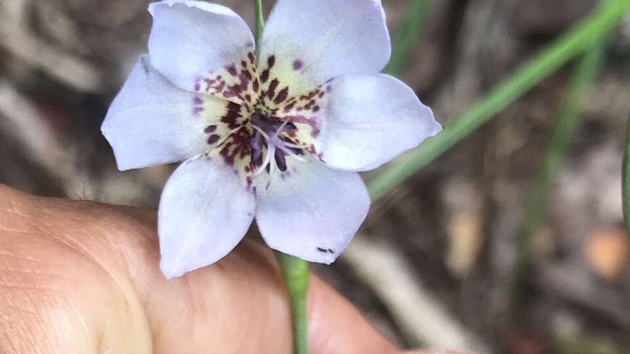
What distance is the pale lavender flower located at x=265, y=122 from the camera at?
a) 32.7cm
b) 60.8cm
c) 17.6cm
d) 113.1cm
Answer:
c
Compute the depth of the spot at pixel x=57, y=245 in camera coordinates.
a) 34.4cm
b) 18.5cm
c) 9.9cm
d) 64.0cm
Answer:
b
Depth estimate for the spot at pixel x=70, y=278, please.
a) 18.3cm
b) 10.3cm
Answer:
a
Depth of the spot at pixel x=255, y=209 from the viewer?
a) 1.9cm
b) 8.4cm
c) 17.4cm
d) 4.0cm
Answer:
c
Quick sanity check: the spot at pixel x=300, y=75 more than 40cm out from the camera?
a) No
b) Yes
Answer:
a
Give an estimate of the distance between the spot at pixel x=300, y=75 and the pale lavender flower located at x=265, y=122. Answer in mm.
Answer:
7mm
